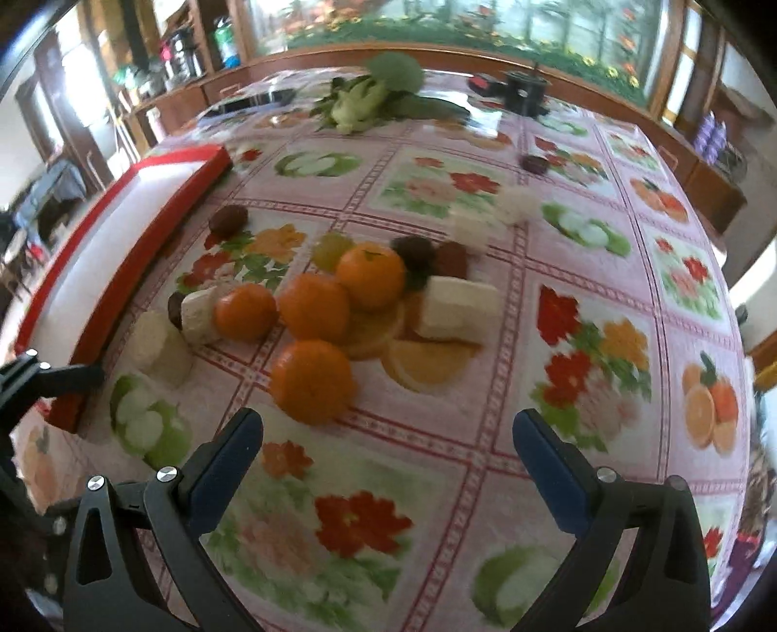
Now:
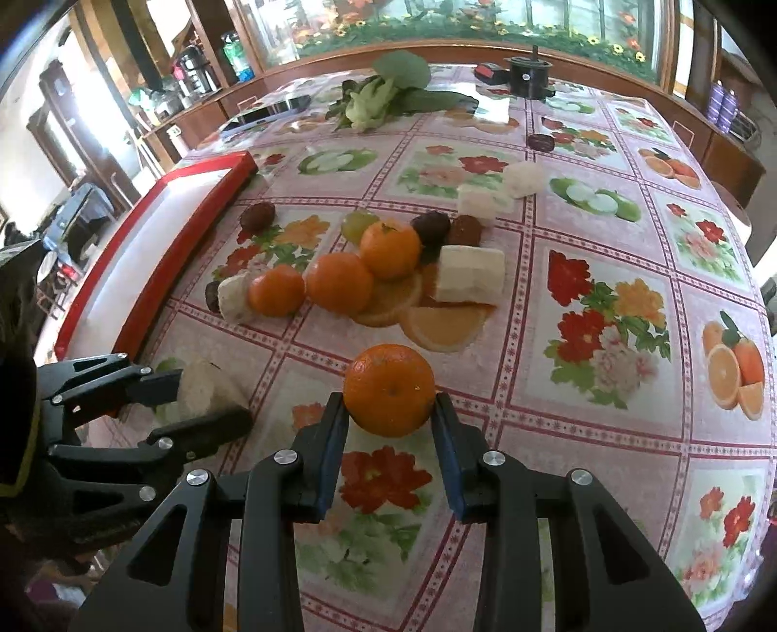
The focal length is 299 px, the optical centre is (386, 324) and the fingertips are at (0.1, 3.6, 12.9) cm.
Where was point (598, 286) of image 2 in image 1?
[586, 325]
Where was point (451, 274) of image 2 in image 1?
[439, 310]
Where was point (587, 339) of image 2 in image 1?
[572, 381]
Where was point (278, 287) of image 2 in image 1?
[246, 308]
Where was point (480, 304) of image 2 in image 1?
[467, 342]
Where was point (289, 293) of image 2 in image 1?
[259, 316]
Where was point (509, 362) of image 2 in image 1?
[494, 406]
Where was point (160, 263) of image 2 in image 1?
[125, 260]
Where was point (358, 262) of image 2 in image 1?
[336, 287]
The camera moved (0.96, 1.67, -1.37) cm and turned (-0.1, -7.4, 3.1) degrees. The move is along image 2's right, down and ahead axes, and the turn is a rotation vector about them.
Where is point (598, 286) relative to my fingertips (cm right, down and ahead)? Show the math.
In image 1: (586, 325)
Lens distortion: too large to triangulate
Estimated depth ~ 14.9 cm
Right of the camera ~ 13.0 cm
Down from the camera ~ -2.3 cm
From the fingertips = (right, down, depth) - fingertips = (13.0, -2.3, 14.9) - (0.1, 3.6, 12.9) = (12.9, -5.9, 2.0) cm
If I closed now, would that point be between the fingertips? no
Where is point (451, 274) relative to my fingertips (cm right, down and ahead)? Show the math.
In image 1: (439, 310)
Lens distortion: small
Without the rotation = (439, 310) rotated by (0.1, 7.4, -3.1) degrees = (479, 305)
Disparity in y = 305 - 274 = 31 px
Pixels from centre = 305 - 324 = -19 px
Depth = (focal length * move down - pixels from centre * move ahead) / disparity = (299 * 1.67 - (-19) * (-1.37)) / 31 = (499.33 - 26.03) / 31 = 473.3 / 31 = 15.3 cm
Right of the camera = (x - centre x) * depth / focal length = (451 - 386) * 15.3 / 299 = 3.3 cm
Down from the camera = (y - centre y) * depth / focal length = (274 - 324) * 15.3 / 299 = -2.6 cm
From the fingertips = (right, down, depth) - fingertips = (3.3, -2.6, 15.3) - (0.1, 3.6, 12.9) = (3.2, -6.2, 2.4) cm
If I closed now, would that point be between the fingertips? no
